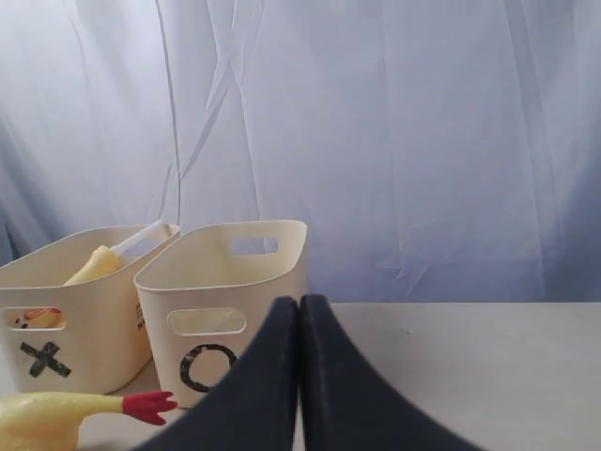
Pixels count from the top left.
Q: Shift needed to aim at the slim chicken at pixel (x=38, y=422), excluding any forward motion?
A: Left by 21.4 centimeters, down by 23.2 centimeters.
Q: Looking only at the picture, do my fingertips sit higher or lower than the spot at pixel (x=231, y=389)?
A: Higher.
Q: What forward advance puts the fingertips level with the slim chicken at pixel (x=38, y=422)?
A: 20.2 centimeters.
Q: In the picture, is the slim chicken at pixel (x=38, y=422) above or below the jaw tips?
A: Below.
